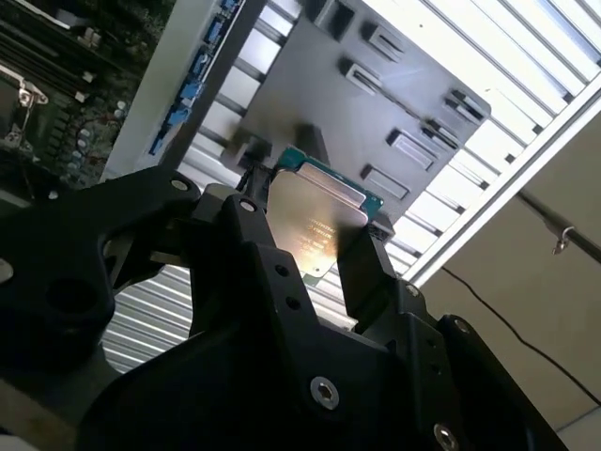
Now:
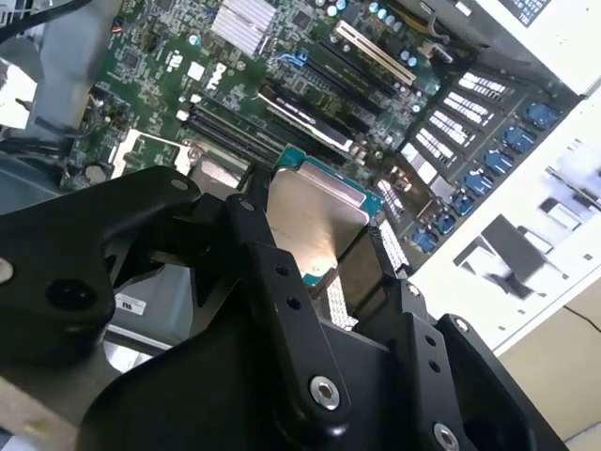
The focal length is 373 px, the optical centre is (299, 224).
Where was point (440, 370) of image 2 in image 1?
on the gripper
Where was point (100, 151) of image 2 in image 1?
out of view
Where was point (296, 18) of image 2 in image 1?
out of view
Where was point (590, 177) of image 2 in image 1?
[434, 102]
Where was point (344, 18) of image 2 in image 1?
out of view
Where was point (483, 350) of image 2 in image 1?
on the gripper
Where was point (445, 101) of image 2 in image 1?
out of view
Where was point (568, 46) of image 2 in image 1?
out of view
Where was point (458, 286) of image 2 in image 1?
hidden
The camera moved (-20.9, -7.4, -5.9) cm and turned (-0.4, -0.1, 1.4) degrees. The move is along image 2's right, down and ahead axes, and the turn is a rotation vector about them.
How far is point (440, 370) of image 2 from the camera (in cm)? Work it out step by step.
In image 1: it moves with the camera, so can't triangulate
Estimated depth ≈ 8.3 cm
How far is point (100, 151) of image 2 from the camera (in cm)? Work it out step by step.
In image 1: out of view, so can't triangulate
Estimated depth ≈ 37.8 cm
